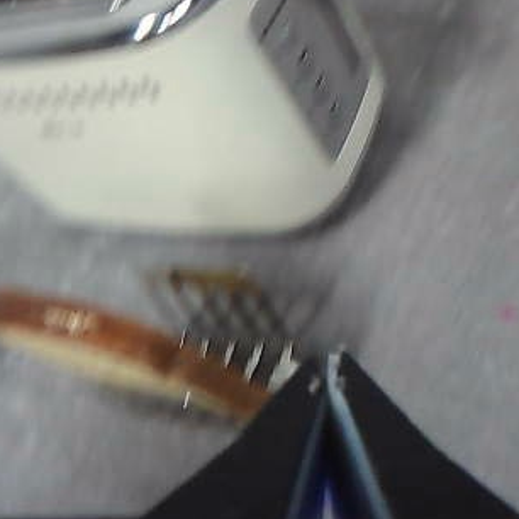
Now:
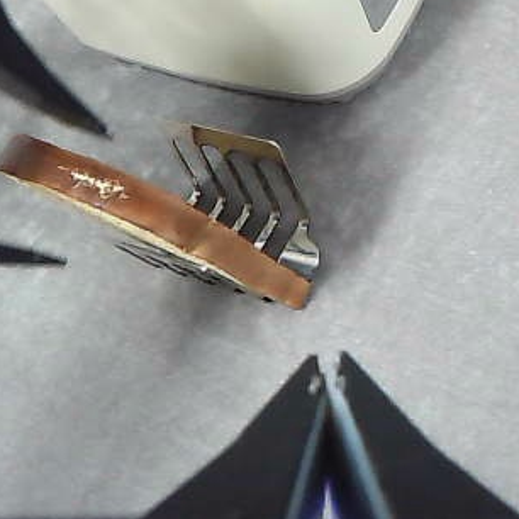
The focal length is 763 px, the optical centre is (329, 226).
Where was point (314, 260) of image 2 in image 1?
hidden
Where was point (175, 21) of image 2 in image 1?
[145, 178]
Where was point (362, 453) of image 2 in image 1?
on the gripper
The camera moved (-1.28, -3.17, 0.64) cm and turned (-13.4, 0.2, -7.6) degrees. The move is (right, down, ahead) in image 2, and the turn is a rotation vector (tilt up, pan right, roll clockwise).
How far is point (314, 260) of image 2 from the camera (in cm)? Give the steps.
In image 1: hidden, so can't triangulate
Depth ≈ 41.3 cm
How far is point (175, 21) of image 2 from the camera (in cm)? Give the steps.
In image 1: (145, 178)
Lens distortion: small
Corrected for the turn = (145, 178) rotated by (13.4, -0.2, 7.6) degrees = (154, -33)
Shift in y = -33 - 21 = -54 px
Pixels from centre = -33 - 226 = -259 px
Depth = (focal length * move down - pixels from centre * move ahead) / shift = (763 * (-3.17) - (-259) * 0.64) / (-54) = (-2418.71 - (-165.76)) / (-54) = -2252.95 / (-54) = 41.7 cm
